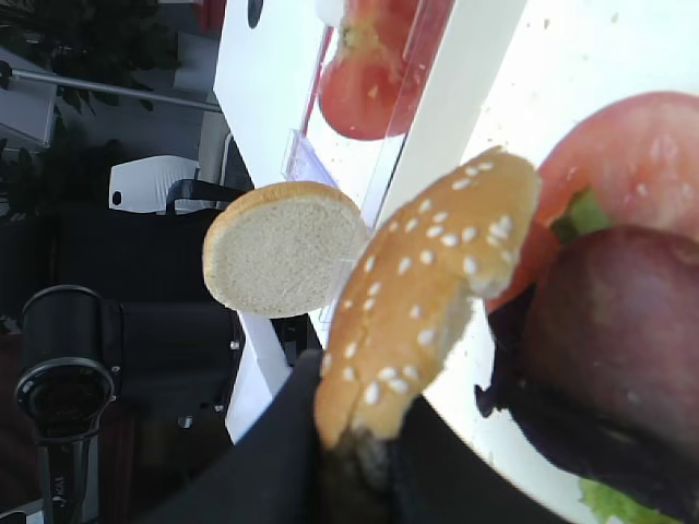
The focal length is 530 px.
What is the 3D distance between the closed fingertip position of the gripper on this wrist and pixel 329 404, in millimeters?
40

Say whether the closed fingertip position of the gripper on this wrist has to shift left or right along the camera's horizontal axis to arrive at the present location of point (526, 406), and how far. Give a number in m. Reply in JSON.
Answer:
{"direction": "right", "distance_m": 0.045}

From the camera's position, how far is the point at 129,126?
9.976 feet

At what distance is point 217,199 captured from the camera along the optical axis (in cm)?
156.4

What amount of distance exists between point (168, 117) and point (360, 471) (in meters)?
3.286

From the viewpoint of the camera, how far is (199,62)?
111.90 inches

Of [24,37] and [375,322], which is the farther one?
[24,37]

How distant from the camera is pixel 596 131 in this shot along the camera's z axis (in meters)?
0.133

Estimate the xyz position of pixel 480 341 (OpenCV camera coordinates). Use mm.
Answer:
(49, 37, 207)

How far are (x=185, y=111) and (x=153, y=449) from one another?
102.90 inches

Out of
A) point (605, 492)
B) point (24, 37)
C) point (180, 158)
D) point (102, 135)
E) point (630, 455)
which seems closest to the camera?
point (630, 455)

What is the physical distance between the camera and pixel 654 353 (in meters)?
0.110

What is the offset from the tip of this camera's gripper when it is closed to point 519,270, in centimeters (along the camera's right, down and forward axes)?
(4.9, -2.6, 3.8)

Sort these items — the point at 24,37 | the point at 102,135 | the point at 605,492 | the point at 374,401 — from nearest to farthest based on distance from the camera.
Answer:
1. the point at 374,401
2. the point at 605,492
3. the point at 24,37
4. the point at 102,135

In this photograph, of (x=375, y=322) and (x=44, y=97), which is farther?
(x=44, y=97)

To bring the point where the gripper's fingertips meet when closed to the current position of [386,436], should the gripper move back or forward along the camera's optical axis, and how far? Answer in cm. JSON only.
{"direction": "back", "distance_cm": 4.2}

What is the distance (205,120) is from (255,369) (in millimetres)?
1741

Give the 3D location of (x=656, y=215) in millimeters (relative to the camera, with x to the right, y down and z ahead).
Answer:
(67, -7, 118)

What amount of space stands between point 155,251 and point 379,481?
175.3cm

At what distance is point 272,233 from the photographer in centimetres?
25.6

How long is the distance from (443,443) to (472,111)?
15.9 centimetres

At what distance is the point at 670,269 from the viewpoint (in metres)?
0.107

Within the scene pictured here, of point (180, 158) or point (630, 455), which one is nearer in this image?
point (630, 455)

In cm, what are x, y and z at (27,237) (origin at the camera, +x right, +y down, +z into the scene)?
(-102.0, -2.5, 169.0)

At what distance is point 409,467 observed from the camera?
0.074m

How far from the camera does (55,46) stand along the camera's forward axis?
8.561 ft

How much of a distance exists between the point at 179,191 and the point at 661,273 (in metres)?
1.585
